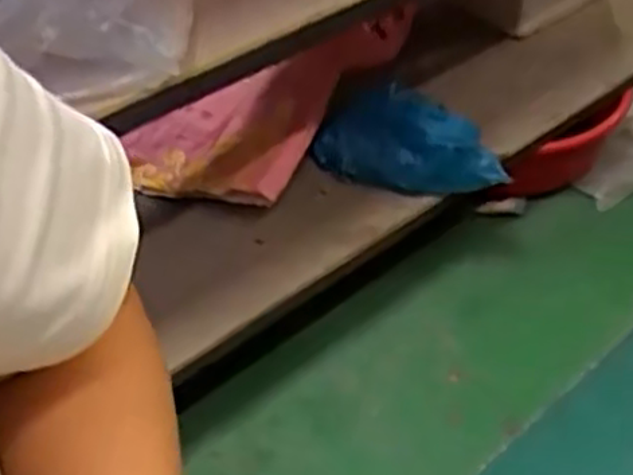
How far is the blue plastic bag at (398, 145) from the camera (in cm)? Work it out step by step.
Edges: (328, 115), (507, 181)
Real span ≈ 28.1 cm
Apparent span = √((507 - 328)² + (181 - 115)²) = 191 px
Focal length ≈ 850 px
Depth = focal length × real span / apparent span = 850 × 28.1 / 191 = 125.1 cm
